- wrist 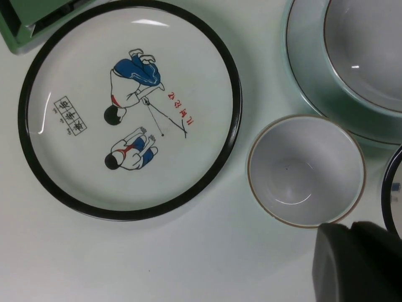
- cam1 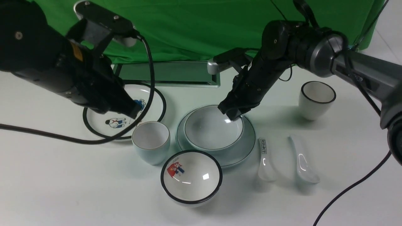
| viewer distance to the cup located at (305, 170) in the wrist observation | 12 in. |
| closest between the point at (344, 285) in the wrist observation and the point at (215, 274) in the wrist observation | The point at (344, 285) in the wrist observation. |
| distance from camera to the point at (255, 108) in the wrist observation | 13 in. |
